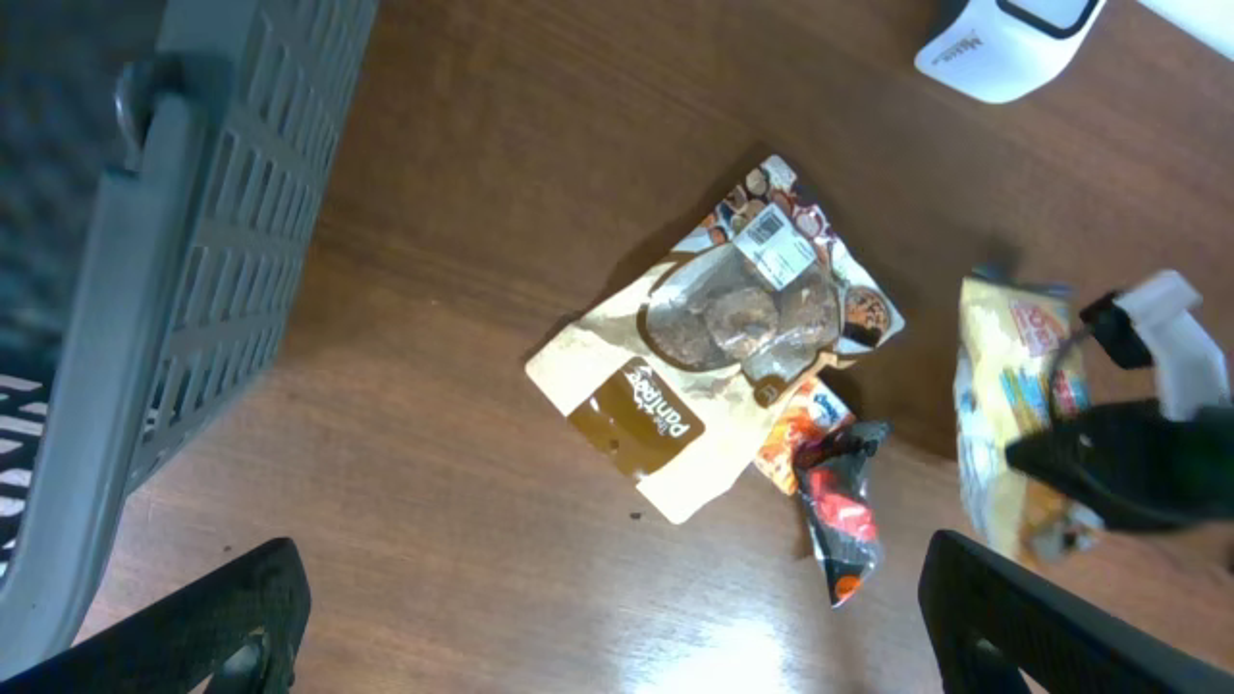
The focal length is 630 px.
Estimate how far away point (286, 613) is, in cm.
9.0
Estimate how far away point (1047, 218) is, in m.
0.51
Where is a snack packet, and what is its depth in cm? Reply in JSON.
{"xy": [666, 374], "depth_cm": 41.9}
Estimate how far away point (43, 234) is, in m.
0.33
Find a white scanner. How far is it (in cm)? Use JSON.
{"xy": [999, 49], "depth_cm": 42.3}
